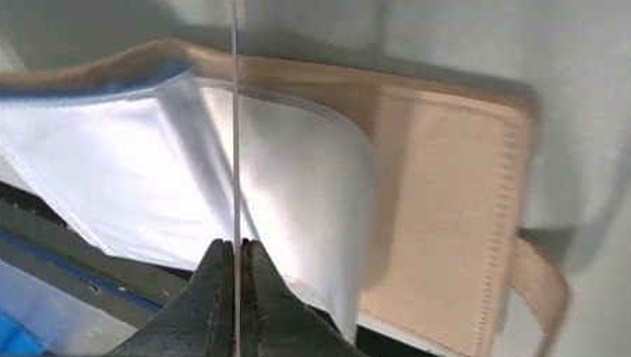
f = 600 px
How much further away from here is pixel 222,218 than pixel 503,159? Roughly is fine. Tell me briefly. 53 mm.
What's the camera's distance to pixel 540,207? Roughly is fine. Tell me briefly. Roughly 131 mm from the viewpoint.
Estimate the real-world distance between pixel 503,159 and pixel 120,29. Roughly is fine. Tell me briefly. The distance is about 95 mm.
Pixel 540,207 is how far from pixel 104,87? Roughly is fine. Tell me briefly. roughly 105 mm
